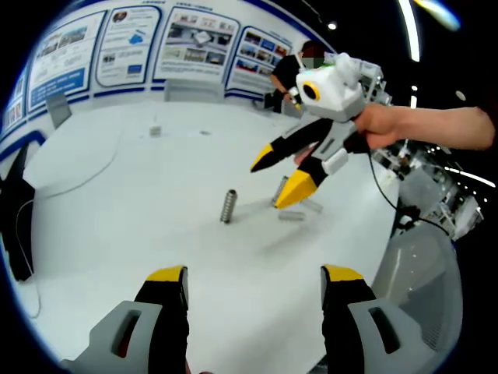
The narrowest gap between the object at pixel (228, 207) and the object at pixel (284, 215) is 8.7 cm.
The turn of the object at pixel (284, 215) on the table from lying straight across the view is 0°.
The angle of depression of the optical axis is 34°.
